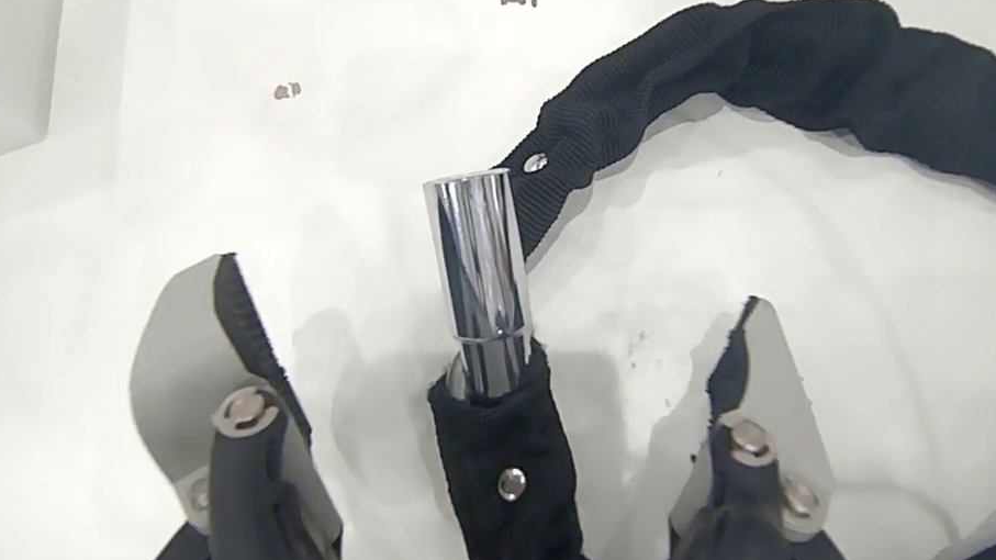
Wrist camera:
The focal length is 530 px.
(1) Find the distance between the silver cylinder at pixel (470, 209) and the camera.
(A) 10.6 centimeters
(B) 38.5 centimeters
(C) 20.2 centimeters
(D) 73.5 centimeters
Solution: (A)
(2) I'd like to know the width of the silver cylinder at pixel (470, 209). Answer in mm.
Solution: 17 millimeters
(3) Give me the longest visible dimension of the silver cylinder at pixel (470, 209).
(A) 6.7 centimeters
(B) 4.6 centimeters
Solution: (B)
